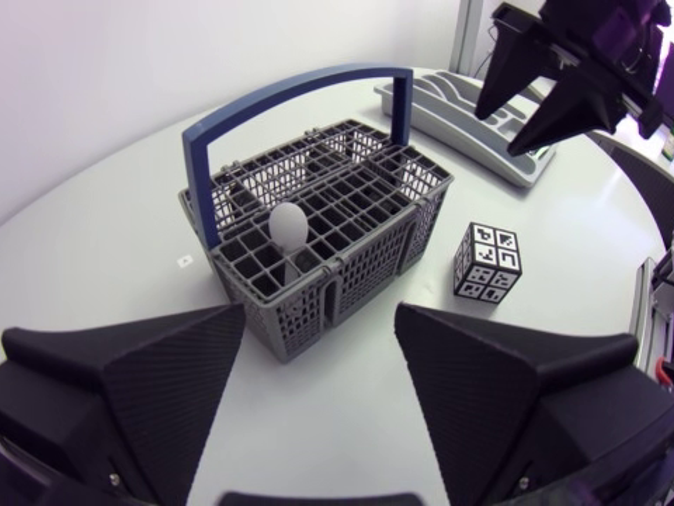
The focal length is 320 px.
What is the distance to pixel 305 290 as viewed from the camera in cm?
22.4

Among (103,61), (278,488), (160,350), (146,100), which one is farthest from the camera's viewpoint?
(146,100)

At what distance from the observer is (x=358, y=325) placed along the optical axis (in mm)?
317

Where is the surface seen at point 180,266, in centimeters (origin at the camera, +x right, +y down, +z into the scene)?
(-18.7, 1.8, 35.0)

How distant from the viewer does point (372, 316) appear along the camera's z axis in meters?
0.325

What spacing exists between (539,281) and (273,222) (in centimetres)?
34.9

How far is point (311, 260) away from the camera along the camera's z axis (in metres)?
0.227

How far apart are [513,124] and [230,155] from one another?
0.590 m

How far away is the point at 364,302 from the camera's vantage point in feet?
1.066

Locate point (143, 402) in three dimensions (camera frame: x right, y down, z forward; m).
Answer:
(-0.037, 0.030, 0.049)

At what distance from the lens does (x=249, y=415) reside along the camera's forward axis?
0.252 metres

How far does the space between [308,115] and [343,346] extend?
47.5cm

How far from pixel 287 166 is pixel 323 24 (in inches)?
25.70

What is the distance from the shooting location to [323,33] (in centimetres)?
70.8

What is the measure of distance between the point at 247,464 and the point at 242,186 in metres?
0.244

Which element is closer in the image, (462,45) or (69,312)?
(69,312)

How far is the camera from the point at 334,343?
0.994ft

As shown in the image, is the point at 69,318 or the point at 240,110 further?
the point at 69,318

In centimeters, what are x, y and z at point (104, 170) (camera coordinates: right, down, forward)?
(-43.8, -14.8, 47.0)

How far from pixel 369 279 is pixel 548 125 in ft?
0.660

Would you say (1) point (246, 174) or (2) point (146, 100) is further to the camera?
(2) point (146, 100)

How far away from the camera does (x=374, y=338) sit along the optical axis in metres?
0.309

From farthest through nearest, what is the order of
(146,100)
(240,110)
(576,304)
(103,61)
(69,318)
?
(146,100)
(103,61)
(576,304)
(69,318)
(240,110)
